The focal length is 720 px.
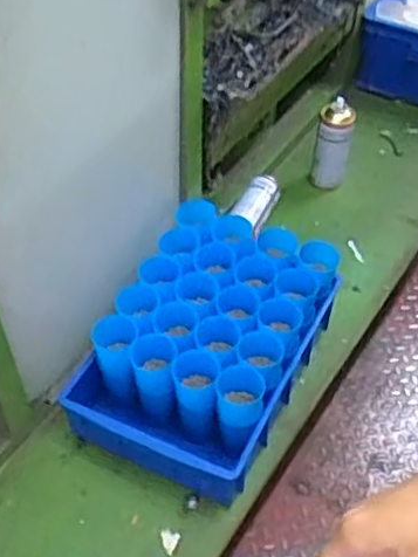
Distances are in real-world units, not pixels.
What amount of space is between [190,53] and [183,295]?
0.33 m

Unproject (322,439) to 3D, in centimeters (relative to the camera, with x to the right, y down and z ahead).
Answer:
(23.2, 33.0, 144.4)

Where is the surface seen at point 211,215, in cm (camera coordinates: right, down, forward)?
(0.3, -9.2, 108.2)

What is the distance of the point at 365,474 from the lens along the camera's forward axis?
1.40 meters

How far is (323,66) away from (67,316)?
710mm

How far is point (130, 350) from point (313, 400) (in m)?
0.29

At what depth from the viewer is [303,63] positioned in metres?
1.36

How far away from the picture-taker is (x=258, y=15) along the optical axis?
114.7 cm

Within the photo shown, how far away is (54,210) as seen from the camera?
3.304ft

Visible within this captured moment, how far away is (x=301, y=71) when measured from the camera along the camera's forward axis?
53.77 inches

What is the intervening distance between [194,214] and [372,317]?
0.35 meters

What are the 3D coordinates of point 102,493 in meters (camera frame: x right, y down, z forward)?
(-0.145, 0.291, 0.951)

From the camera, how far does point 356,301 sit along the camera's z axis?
1.20m

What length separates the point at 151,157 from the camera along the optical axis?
3.472 ft

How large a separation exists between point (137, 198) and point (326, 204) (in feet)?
1.30

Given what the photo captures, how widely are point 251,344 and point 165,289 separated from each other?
14.3cm

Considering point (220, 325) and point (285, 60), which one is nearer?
point (220, 325)

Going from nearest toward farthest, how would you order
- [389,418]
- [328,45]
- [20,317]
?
[20,317] < [328,45] < [389,418]

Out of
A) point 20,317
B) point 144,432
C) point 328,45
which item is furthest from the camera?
point 328,45

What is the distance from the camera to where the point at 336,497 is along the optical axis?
4.497 feet

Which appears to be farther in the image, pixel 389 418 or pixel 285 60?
pixel 389 418

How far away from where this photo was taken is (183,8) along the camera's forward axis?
0.92m

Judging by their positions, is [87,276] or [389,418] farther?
[389,418]
